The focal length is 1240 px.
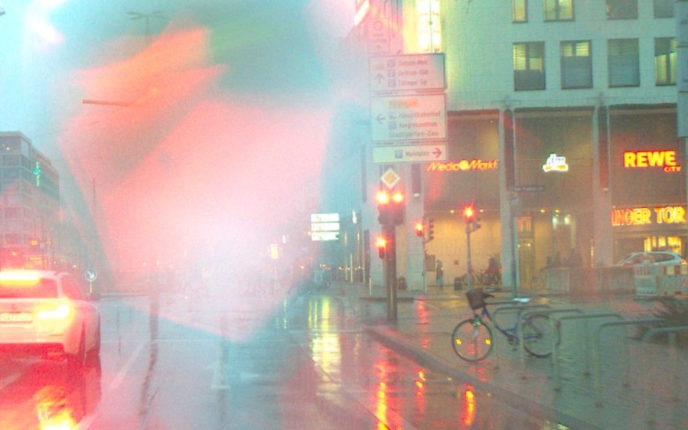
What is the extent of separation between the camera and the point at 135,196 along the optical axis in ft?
202

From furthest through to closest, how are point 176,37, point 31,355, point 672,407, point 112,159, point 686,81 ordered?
point 112,159, point 176,37, point 686,81, point 31,355, point 672,407

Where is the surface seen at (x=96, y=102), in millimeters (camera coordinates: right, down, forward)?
(-6570, -2836, 32547)

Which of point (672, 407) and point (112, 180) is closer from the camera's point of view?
point (672, 407)

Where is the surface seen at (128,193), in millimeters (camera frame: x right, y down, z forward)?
(-10771, -1033, 61403)

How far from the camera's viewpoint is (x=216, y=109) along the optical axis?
108 feet

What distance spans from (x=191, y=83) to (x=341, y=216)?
153ft

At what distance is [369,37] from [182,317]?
30888mm

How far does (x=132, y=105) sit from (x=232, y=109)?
105 inches

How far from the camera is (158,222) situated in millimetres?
61698

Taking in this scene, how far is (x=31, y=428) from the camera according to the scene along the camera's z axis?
17.8m

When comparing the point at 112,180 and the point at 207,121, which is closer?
the point at 207,121

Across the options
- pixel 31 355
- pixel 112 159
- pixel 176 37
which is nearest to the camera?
pixel 31 355

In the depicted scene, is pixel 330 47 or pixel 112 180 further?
pixel 112 180

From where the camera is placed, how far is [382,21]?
33.4 meters

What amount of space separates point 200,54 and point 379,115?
502 centimetres

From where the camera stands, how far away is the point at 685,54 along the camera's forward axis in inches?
1190

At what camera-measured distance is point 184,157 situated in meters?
33.0

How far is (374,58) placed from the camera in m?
33.3

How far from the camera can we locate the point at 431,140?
109ft

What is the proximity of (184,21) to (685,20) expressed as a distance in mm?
12501

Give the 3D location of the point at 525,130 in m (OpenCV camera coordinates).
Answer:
(4.73, -2.10, 33.12)

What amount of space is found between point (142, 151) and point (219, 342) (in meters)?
20.2
